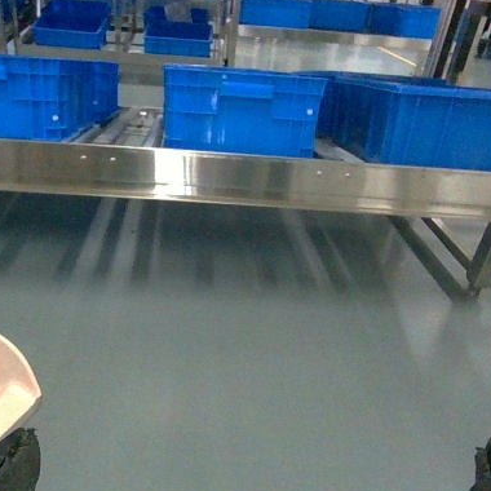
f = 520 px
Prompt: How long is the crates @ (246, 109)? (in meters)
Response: 0.31 m or so.

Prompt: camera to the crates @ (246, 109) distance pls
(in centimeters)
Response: Somewhere near 106 cm.

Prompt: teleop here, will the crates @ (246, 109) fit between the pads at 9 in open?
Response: Yes.

